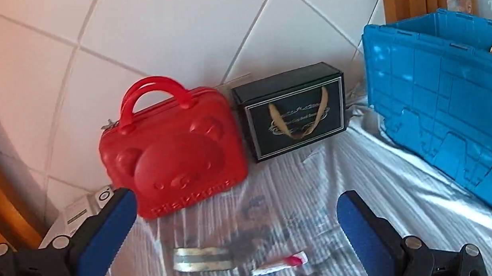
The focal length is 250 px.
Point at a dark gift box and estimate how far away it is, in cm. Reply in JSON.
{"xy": [292, 112], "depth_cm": 57.6}
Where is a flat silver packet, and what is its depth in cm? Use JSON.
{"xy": [202, 260], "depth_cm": 36.0}
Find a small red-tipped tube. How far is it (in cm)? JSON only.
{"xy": [280, 264], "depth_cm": 36.0}
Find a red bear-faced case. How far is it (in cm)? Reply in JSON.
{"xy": [172, 148], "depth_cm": 44.9}
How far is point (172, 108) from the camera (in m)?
0.469
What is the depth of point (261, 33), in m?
0.680
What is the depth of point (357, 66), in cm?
85.5
